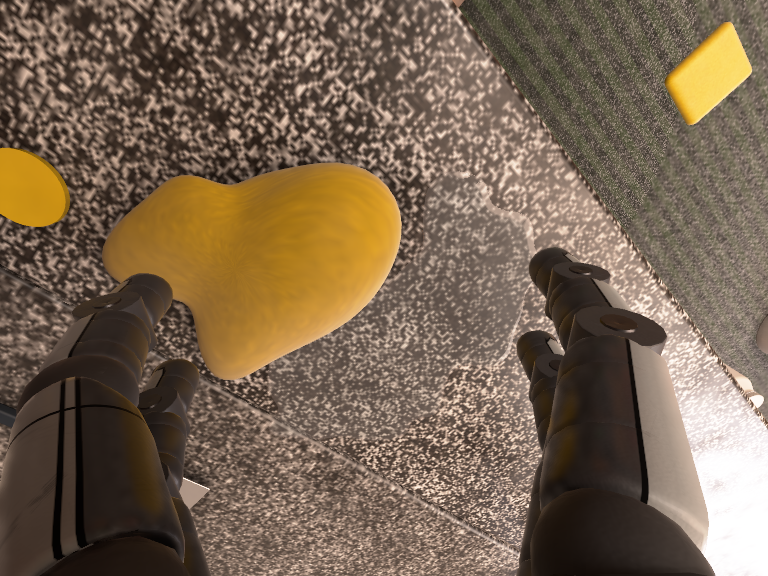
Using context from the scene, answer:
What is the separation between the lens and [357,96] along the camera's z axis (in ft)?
0.724

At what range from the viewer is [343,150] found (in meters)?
0.233

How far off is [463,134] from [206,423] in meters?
0.335

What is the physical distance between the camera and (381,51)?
0.212 m

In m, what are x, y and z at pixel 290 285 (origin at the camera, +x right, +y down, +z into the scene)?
(-0.061, -0.002, 0.221)

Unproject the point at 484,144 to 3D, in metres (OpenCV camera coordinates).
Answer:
(0.071, -0.101, 0.240)

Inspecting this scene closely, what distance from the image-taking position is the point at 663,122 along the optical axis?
3.671 feet

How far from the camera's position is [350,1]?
0.200 m

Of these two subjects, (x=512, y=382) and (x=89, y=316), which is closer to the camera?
(x=89, y=316)

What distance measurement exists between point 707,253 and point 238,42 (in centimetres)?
177.5

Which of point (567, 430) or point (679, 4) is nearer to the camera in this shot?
point (567, 430)

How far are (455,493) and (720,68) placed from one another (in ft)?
4.821

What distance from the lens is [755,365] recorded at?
1.625 metres

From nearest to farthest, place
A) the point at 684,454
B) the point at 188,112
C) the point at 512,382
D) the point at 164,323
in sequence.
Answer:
the point at 684,454 → the point at 188,112 → the point at 164,323 → the point at 512,382

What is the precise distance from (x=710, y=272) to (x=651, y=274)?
5.045ft

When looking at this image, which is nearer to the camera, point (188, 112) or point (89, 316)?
point (89, 316)

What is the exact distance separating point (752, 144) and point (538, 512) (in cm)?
174.1

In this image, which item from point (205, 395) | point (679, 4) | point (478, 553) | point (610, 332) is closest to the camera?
point (610, 332)

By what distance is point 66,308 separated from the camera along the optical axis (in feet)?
0.870

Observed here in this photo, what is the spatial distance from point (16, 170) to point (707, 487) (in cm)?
76.5

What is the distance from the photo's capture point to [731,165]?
120.1cm

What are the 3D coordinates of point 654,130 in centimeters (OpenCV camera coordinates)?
(89.5, -52.1, 112.7)

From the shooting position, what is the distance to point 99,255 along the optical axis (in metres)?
0.249
